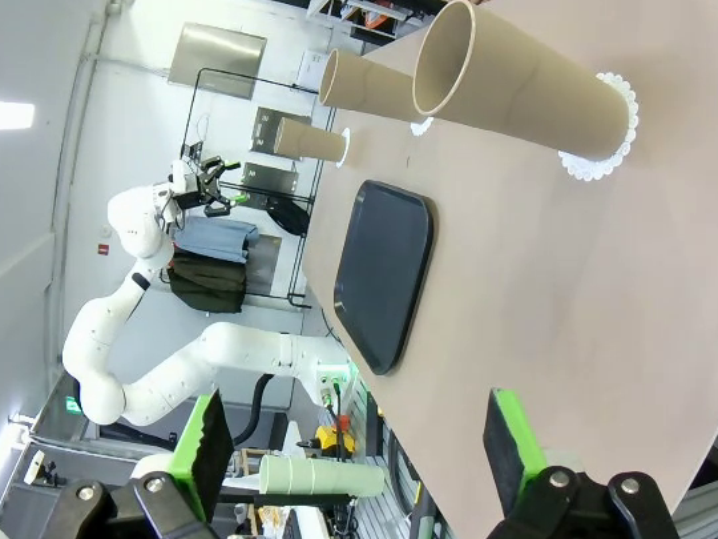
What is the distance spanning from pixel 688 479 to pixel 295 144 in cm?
98.2

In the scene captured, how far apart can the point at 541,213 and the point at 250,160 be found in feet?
13.707

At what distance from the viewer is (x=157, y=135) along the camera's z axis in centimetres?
406.7

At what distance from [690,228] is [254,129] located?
4344 mm

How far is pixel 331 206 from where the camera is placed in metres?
1.129

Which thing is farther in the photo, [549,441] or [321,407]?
[321,407]

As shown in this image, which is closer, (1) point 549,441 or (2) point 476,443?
(1) point 549,441

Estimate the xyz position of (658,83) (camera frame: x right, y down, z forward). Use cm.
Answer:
(23.0, -14.2, 30.0)

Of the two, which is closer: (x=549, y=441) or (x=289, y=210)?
(x=549, y=441)

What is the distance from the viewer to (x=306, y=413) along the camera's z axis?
4.690ft

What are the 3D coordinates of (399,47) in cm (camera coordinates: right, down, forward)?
(8.0, -42.8, 86.2)

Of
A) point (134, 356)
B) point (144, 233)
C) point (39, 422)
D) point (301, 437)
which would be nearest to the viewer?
point (144, 233)

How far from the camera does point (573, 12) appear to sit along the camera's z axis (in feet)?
1.304

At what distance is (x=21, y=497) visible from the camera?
272.2 cm

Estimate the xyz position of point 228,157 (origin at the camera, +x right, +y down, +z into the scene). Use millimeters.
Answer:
(-1205, -1032, 4258)

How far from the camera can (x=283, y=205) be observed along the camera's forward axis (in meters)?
4.330

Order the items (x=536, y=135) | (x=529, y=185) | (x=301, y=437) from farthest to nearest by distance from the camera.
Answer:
(x=301, y=437)
(x=529, y=185)
(x=536, y=135)

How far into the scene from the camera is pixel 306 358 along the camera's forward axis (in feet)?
3.887

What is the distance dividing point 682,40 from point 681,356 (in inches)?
9.03

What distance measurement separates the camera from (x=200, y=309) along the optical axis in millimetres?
4113

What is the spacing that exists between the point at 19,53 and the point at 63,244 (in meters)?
2.199

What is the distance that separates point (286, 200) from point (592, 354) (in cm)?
421.9

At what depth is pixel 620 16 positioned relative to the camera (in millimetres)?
339
